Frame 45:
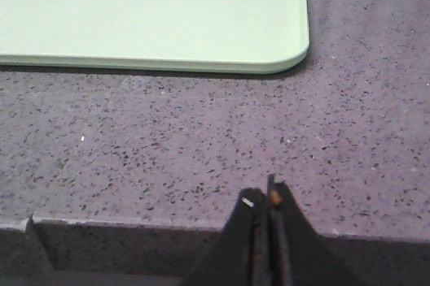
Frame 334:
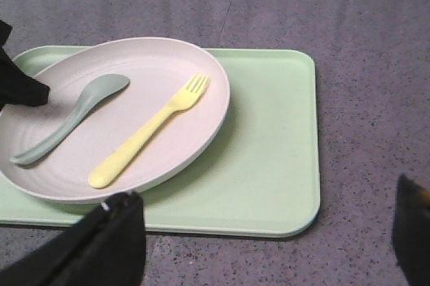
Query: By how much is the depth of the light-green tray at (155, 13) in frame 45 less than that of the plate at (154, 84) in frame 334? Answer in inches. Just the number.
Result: 3.9
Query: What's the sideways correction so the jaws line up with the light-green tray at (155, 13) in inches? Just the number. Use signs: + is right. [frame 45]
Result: -3.9
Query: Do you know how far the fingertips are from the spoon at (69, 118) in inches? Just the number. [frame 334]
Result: 14.4
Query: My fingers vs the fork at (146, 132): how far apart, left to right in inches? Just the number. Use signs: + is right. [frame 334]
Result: -4.6
